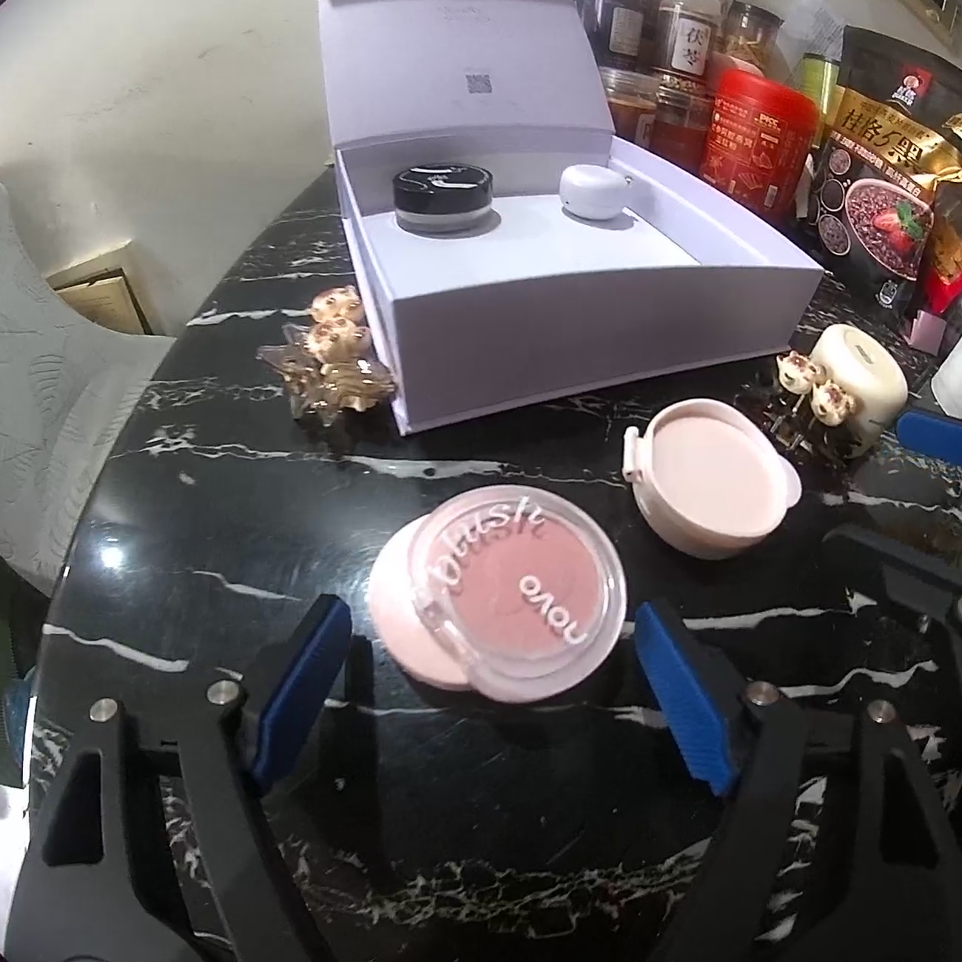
When the lilac gift box and the pale pink round disc at (408, 639) are compared by camera distance, the farther is the lilac gift box.
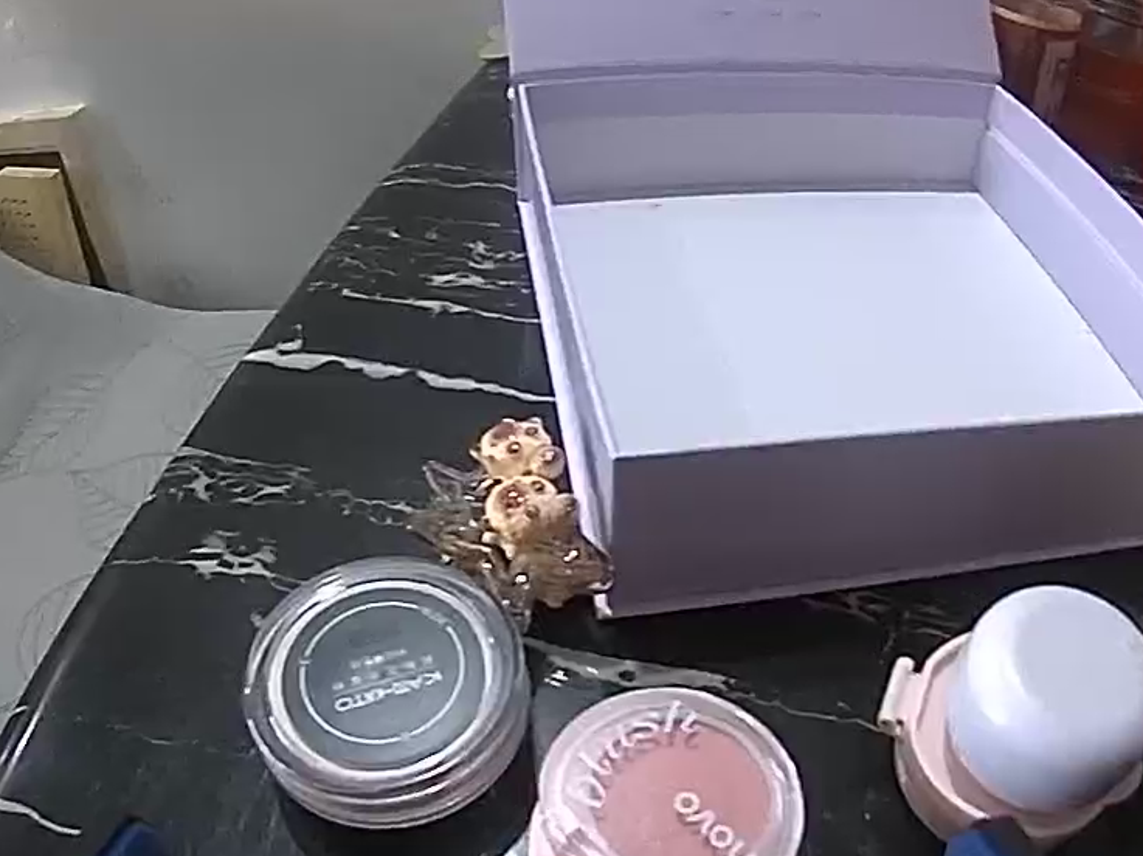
When the round powder jar at (386, 679) and the white box are compared by camera distance, the farther is the white box.
